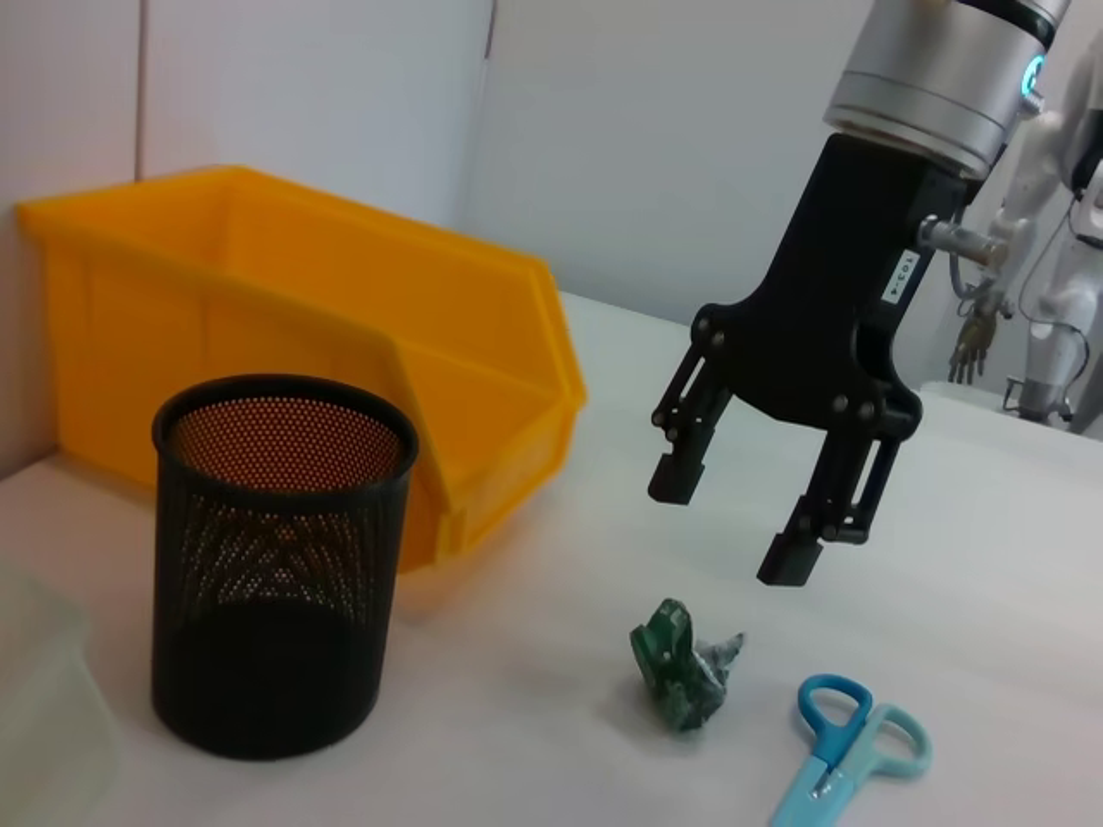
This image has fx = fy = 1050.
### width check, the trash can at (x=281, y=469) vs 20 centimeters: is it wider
No.

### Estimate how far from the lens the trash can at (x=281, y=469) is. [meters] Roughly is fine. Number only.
0.38

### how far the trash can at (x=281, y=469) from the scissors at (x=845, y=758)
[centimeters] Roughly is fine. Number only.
23

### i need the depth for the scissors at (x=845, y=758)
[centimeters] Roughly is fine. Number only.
39

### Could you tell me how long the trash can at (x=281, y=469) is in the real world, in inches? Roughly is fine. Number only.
5

